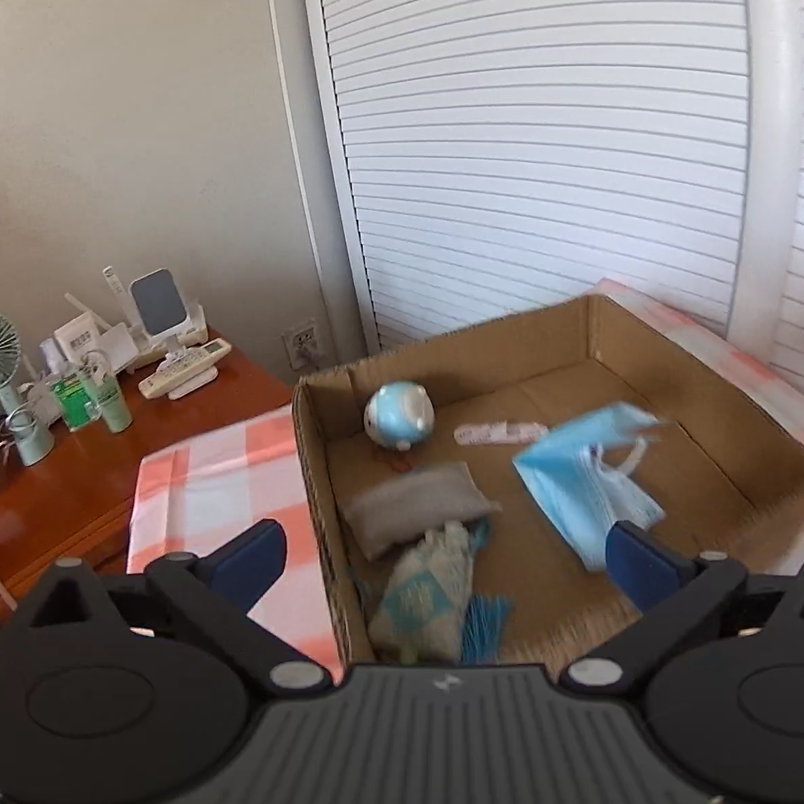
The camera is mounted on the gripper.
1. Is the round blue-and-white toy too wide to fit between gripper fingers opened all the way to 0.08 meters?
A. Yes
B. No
B.
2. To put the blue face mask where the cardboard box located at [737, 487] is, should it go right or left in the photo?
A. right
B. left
A.
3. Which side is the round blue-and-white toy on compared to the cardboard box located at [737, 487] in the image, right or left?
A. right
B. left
B.
